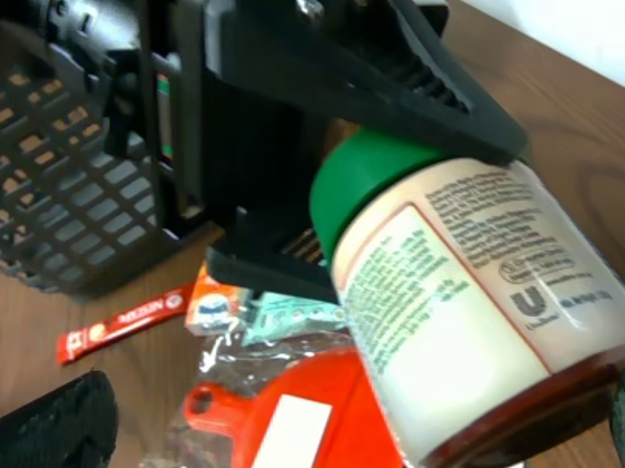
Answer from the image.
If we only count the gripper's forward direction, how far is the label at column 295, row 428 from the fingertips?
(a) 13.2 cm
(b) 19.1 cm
(b)
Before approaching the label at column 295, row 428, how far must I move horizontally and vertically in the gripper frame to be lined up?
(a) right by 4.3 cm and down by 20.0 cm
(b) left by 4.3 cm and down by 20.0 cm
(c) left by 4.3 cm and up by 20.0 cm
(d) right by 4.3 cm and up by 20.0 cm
(b)
